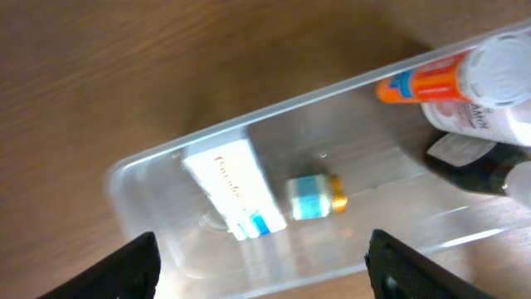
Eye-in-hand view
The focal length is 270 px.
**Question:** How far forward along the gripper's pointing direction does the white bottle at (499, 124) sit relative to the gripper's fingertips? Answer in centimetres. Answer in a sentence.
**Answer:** Counting only the direction the gripper points, the white bottle at (499, 124) is ahead of the jaw tips by 9.7 centimetres.

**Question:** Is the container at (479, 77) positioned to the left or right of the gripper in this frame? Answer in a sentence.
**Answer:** To grasp the container at (479, 77), the jaws have to slide right.

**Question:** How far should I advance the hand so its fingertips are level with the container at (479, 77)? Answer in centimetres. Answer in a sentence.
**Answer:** Measured along the approach axis, the fingertips are short of the container at (479, 77) by 6.0 centimetres.

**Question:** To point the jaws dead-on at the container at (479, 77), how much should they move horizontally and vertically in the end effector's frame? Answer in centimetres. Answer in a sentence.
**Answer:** The sideways and vertical offset from the gripper's axis to the container at (479, 77) is 10.3 centimetres right and 4.7 centimetres up.

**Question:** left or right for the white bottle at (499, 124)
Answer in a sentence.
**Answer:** To line up with the white bottle at (499, 124), the gripper must shift right.

